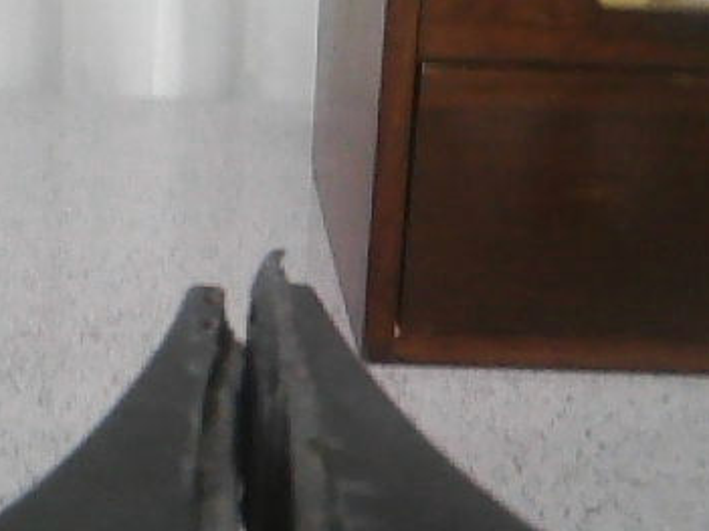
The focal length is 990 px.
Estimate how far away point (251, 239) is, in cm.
50.2
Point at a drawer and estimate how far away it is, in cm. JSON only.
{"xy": [627, 217], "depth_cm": 36.2}
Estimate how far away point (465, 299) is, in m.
0.371
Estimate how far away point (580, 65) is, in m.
0.348
